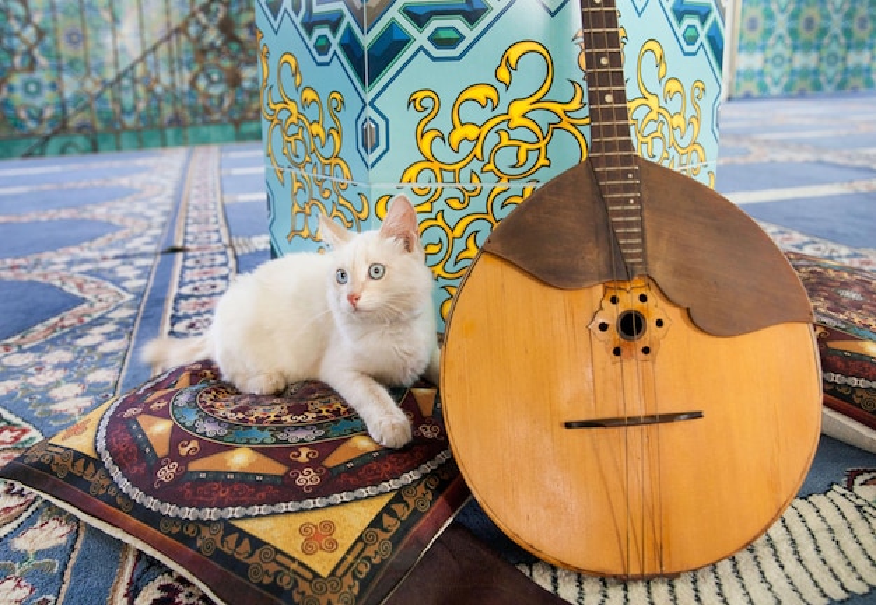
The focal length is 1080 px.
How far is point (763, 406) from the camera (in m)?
1.13
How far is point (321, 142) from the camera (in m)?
1.60
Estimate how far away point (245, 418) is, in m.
1.30
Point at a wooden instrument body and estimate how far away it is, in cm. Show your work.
Location: (624, 465)
Endpoints: (442, 384), (806, 471)
Span in the image = √((806 - 442)² + (471 - 384)²) = 374 px
Actual span ≈ 38.9 cm
Depth = focal length · actual span / span in the image = 1080 · 38.9 / 374 = 112.3 cm
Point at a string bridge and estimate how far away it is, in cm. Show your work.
Location: (634, 420)
Endpoints: (563, 425), (703, 415)
Span in the image = √((703 - 563)² + (425 - 415)²) = 140 px
Actual span ≈ 14.5 cm
Depth = focal length · actual span / span in the image = 1080 · 14.5 / 140 = 111.9 cm
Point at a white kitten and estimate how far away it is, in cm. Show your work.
Location: (328, 322)
Endpoints: (146, 359), (431, 303)
Span in the image = √((431 - 146)² + (359 - 303)²) = 290 px
Actual span ≈ 37.4 cm
Depth = focal length · actual span / span in the image = 1080 · 37.4 / 290 = 139.3 cm
